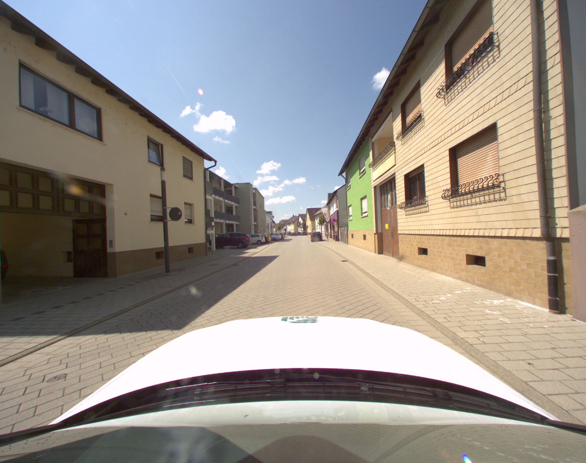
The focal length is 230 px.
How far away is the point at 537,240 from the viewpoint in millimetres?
3914

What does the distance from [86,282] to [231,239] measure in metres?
15.0

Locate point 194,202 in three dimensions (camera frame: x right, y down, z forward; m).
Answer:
(-6.61, -1.94, 15.29)

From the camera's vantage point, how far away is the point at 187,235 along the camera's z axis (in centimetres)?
1423

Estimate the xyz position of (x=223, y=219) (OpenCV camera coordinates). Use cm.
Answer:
(-975, -172, 3224)

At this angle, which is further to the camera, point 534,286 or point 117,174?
point 117,174

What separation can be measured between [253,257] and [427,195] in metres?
11.5

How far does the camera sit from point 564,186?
3.40 meters

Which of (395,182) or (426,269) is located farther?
(395,182)

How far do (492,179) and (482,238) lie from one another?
4.35 feet

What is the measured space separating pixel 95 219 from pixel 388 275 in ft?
37.4

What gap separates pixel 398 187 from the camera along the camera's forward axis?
31.6 feet

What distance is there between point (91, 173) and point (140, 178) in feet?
7.76

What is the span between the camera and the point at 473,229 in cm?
539

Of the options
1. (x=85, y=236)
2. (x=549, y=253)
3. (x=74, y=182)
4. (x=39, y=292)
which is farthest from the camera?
(x=85, y=236)

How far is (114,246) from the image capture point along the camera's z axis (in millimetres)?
9082

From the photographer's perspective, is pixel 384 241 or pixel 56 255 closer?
pixel 56 255

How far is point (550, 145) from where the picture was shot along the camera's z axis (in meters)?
3.57

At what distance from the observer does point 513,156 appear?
422 cm

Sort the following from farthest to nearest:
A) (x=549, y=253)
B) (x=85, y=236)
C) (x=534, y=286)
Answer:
(x=85, y=236) → (x=534, y=286) → (x=549, y=253)

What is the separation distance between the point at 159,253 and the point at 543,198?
1393 centimetres

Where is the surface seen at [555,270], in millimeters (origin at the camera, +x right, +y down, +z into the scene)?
(4285, 632, 3631)

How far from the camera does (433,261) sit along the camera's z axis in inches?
287
